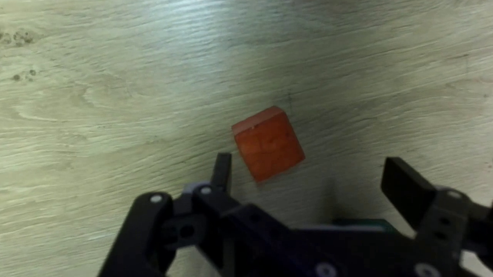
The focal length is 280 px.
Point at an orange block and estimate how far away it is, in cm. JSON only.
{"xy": [271, 151], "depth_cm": 19.9}
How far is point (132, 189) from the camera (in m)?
0.23
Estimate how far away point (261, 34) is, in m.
0.22
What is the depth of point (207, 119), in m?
0.23
